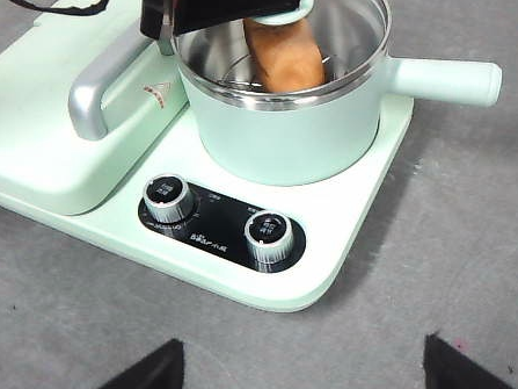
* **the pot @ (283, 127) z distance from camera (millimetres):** 356
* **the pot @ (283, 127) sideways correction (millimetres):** left 13
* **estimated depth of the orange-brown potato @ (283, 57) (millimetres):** 377
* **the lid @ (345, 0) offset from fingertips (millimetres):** right 34 / up 90 / forward 341
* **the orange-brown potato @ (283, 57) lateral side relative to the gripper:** left
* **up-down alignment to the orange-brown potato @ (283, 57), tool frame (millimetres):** up 51
